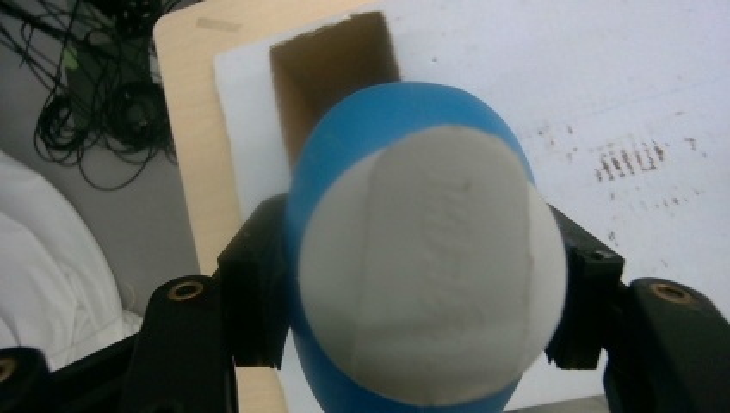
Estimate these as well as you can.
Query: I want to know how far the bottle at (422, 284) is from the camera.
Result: 0.064 m
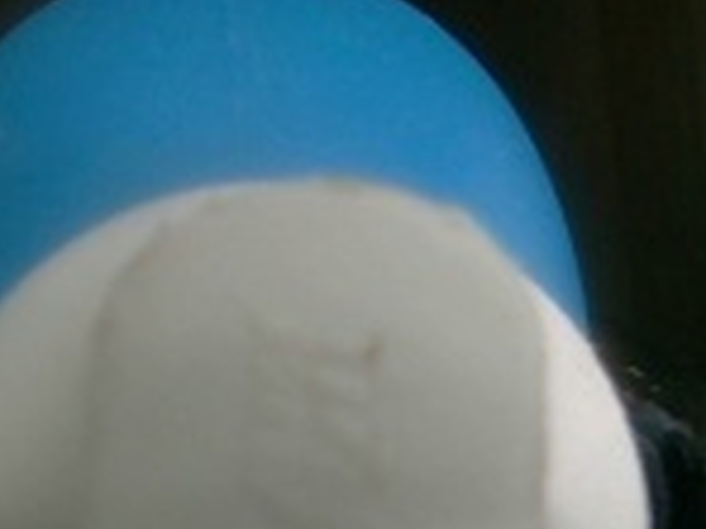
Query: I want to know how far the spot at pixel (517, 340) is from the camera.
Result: 0.070 m
